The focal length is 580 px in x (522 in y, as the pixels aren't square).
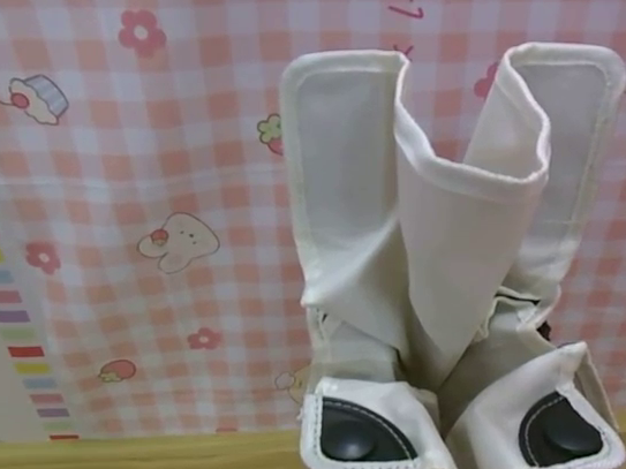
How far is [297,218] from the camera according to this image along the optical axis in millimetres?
315

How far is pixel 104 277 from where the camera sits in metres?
0.565

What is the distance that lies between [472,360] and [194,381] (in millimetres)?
421

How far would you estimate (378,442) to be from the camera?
0.836ft

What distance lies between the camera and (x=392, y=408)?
273 mm

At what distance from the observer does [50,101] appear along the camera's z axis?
49.2cm

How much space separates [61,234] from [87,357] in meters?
0.166

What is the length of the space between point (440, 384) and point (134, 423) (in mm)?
474

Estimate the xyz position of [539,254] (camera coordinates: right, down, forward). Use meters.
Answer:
(0.125, 0.012, 0.308)

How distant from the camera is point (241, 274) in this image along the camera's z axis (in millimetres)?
596

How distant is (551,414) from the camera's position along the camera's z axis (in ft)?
0.861

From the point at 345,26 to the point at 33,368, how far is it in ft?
1.685

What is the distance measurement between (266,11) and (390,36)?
3.78 inches

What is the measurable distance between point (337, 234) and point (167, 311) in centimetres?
33.8

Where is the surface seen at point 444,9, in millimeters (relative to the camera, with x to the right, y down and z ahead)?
(100, -187, 450)

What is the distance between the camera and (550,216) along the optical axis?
29.8 centimetres

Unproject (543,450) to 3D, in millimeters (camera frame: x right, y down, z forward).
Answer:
(102, 106, 238)

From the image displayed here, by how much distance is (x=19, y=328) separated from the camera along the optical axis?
24.39 inches
